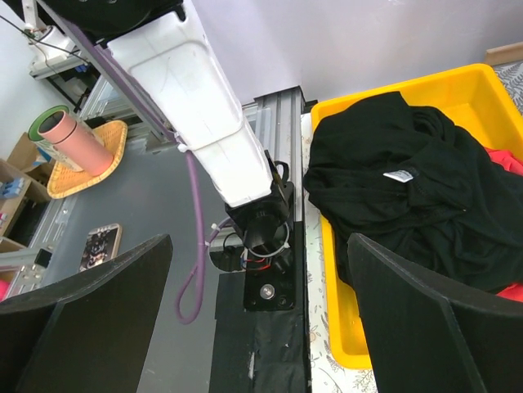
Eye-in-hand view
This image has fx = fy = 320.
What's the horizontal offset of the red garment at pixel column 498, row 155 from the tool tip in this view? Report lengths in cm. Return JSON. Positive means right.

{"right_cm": 28.2}

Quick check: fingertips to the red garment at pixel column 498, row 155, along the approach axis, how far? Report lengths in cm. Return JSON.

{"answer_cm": 20.4}

